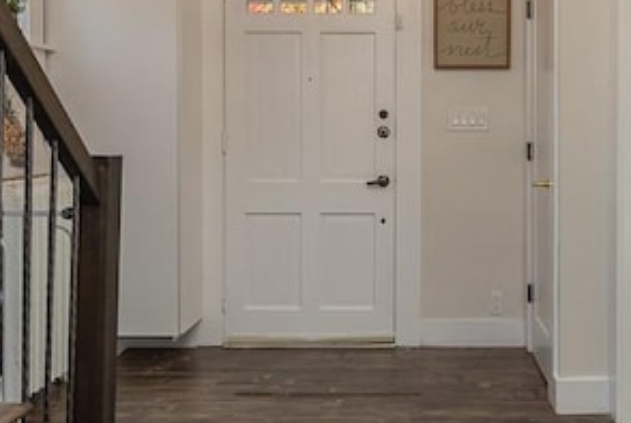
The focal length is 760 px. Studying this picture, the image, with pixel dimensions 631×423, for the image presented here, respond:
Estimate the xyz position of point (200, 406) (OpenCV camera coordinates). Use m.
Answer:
(-0.46, 0.80, 3.33)

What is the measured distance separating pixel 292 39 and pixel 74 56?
1084 millimetres

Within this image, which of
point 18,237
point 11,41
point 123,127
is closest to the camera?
point 11,41

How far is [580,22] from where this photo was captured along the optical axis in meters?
2.95

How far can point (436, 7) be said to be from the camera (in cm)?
389

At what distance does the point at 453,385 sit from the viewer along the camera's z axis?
3433 mm

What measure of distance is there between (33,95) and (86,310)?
560 millimetres

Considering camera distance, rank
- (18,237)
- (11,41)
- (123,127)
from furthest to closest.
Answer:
1. (123,127)
2. (18,237)
3. (11,41)

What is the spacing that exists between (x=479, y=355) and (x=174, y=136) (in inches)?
74.2

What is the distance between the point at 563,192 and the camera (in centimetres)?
304

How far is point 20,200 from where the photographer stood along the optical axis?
3.44 m

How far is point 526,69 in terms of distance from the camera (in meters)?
3.77

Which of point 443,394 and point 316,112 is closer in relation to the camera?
point 443,394

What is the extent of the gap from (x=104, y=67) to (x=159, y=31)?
332mm

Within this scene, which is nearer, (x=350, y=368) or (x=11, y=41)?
(x=11, y=41)

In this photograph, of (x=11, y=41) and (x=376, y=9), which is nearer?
(x=11, y=41)

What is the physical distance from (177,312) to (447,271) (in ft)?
4.56

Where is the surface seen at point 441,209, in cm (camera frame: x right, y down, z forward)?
(68, -1, 401)

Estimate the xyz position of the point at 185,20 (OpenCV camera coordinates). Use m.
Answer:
(-0.65, -0.97, 3.89)

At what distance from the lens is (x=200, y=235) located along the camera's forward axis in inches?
166

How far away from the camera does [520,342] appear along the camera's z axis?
398 cm

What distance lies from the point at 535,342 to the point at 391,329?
0.81 m

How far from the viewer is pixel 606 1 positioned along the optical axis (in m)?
2.90
